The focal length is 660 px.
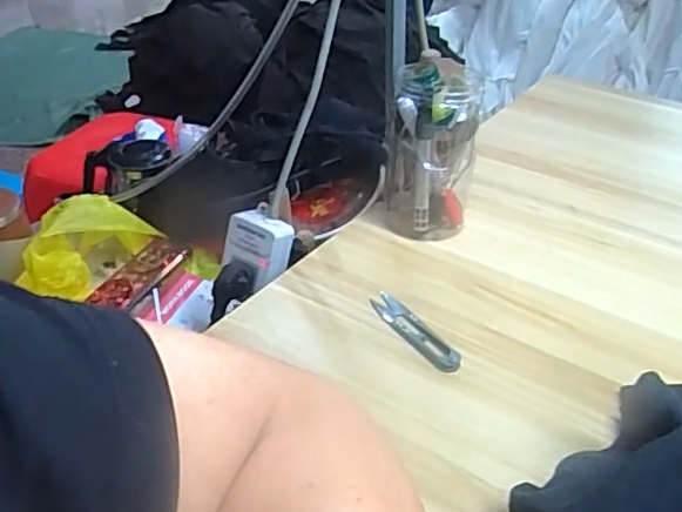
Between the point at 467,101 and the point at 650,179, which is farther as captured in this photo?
the point at 650,179

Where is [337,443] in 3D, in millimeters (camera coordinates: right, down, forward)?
(-1, 59, 209)

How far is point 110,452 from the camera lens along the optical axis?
170 mm

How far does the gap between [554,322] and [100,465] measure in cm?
46.1

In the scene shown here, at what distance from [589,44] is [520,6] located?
304mm

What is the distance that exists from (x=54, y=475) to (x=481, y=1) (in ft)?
8.121

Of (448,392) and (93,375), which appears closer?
(93,375)

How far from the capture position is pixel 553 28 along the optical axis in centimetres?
219.7

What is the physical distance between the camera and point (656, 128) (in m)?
0.897

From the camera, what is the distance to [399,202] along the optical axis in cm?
69.4

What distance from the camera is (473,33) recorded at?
7.699 feet

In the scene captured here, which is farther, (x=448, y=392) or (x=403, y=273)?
(x=403, y=273)

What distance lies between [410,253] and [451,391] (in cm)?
18.0

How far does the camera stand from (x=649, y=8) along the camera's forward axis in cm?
202.5

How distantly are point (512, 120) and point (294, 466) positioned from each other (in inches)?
30.33

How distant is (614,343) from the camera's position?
21.21 inches

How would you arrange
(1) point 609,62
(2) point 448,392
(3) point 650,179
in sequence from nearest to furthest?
(2) point 448,392 → (3) point 650,179 → (1) point 609,62

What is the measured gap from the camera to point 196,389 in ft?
0.656

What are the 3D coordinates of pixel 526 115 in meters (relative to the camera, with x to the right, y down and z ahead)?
(0.253, -0.192, 0.903)

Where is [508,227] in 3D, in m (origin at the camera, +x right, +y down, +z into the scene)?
(0.174, -0.030, 0.685)

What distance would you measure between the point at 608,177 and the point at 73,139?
40.53 inches

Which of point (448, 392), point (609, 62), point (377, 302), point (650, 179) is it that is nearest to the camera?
point (448, 392)

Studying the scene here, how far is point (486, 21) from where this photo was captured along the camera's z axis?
7.674ft
